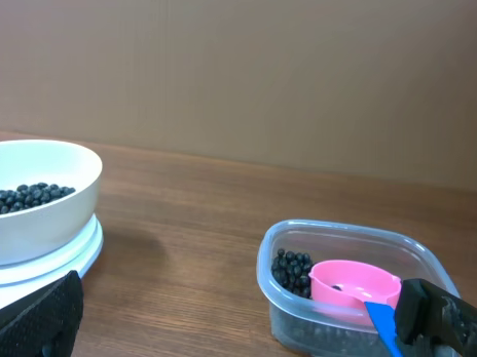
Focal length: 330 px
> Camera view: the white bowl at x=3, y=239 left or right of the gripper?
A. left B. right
A.
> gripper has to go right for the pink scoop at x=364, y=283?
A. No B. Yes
B.
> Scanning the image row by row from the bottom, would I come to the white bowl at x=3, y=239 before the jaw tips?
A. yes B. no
B.
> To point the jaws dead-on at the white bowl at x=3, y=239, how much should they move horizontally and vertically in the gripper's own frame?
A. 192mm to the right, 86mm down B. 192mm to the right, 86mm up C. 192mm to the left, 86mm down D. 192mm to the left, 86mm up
C.
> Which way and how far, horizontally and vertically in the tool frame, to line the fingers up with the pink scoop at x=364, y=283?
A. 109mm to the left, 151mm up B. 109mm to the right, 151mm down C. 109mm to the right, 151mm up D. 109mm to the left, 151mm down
B.
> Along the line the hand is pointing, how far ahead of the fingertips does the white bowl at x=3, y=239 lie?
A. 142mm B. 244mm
A.
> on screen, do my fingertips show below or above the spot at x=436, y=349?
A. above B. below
A.
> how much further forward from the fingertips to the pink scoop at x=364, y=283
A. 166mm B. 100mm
A.
